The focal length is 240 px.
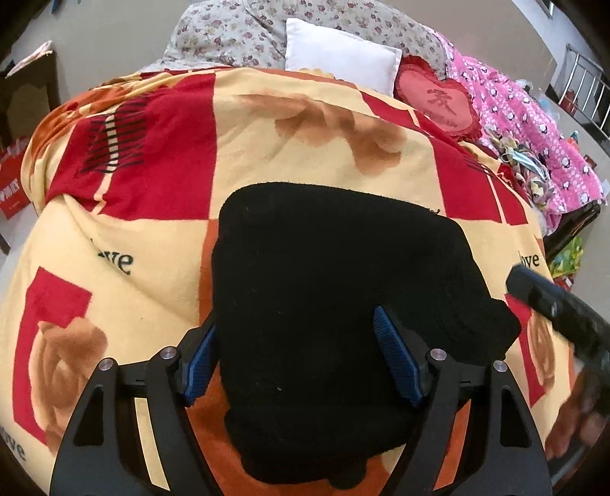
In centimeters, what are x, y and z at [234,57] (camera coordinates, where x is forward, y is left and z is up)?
(54.2, 21.7, 61.5)

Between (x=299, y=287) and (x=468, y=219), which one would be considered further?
(x=468, y=219)

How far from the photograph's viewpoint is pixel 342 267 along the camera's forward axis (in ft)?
0.374

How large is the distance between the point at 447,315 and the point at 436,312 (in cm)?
1.1

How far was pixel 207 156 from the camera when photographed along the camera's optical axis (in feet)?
0.657

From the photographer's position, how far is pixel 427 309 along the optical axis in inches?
5.05

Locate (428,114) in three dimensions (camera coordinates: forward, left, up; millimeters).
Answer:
(640, -444, 476)

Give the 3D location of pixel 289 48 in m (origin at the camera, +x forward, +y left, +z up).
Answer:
(0.516, 0.038, 0.606)

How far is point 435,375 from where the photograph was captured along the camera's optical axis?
0.064 meters

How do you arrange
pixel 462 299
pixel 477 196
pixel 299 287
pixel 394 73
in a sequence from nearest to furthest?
pixel 299 287 → pixel 462 299 → pixel 477 196 → pixel 394 73

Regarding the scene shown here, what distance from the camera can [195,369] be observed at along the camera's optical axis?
0.068 metres

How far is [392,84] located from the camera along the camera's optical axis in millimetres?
619

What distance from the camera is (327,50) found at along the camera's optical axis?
0.516 metres

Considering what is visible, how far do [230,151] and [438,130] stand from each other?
42.0 centimetres

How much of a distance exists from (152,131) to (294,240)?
20.9cm

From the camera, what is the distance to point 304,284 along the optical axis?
0.103 meters

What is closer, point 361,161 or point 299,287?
point 299,287

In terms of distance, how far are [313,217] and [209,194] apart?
121mm

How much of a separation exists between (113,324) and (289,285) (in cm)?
12.7

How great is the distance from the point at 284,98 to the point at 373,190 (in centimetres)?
13.2

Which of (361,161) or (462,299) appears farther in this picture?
(361,161)

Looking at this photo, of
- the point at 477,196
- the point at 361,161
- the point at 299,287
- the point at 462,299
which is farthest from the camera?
the point at 477,196

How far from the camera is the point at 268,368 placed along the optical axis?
8.2 centimetres
